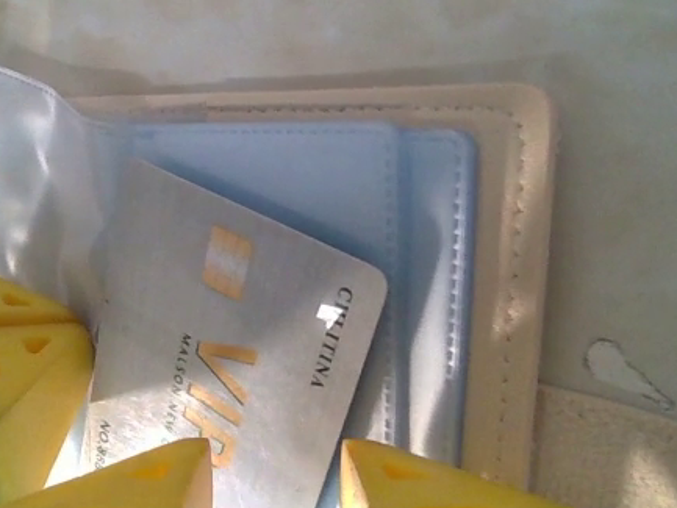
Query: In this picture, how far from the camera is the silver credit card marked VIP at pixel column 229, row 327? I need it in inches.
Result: 4.1
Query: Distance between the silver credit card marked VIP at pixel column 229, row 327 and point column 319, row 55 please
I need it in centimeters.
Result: 4.8
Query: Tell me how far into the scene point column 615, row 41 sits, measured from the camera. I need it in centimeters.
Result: 8.1
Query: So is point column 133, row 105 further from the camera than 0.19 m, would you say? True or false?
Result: false
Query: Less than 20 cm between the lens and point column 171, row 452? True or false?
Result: true
